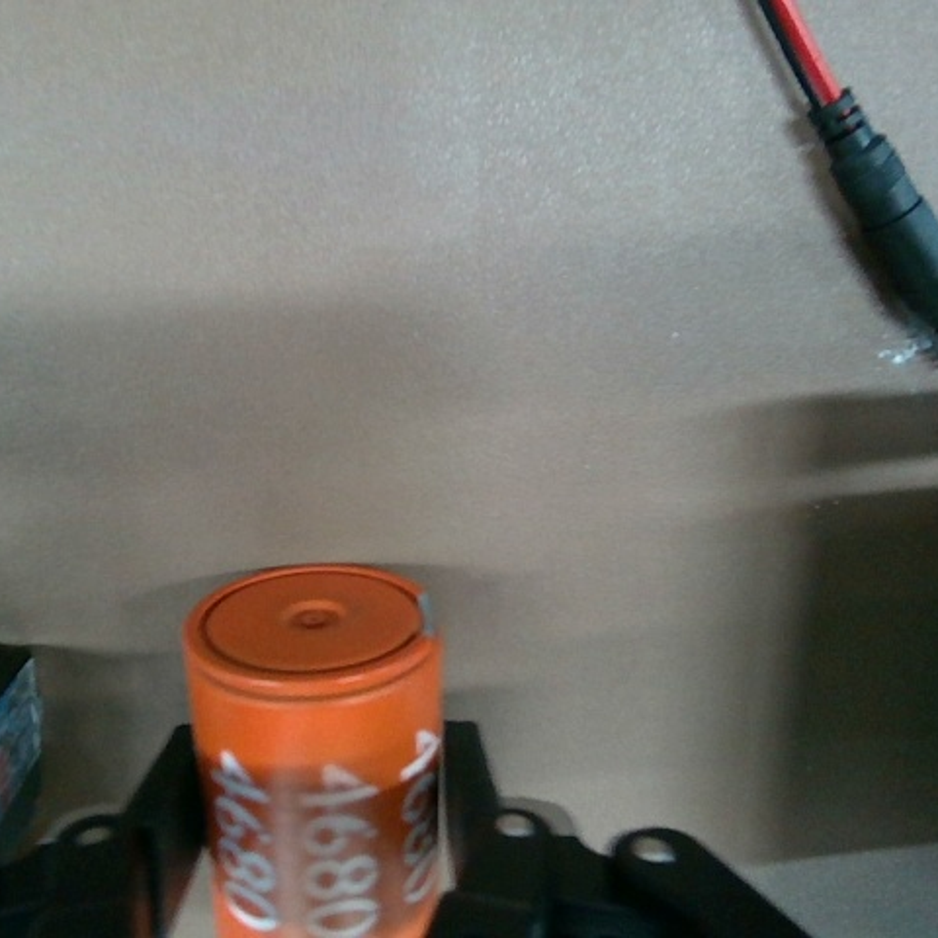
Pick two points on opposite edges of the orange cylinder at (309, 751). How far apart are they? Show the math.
Real size ≈ 4.1 cm
Endpoints: (198, 751), (438, 751)
Size in the image = 438 − 198 = 240 px
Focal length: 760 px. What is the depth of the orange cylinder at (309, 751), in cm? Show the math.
Depth = focal length × real size ÷ size in the image = 760 × 4.1 ÷ 240 = 13.0 cm
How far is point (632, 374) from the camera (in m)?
0.147
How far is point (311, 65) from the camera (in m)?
0.127
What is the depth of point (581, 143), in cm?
13.4
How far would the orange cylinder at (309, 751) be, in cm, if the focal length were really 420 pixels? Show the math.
Depth = focal length × real size ÷ size in the image = 420 × 4.1 ÷ 240 = 7.2 cm
